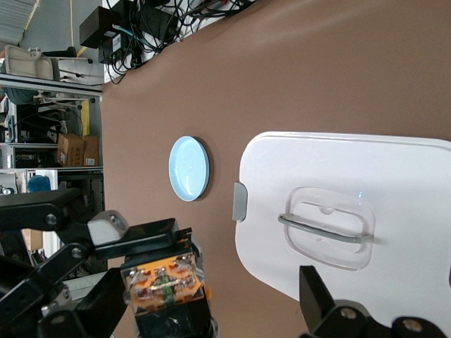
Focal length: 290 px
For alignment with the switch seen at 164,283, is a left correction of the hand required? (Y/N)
Y
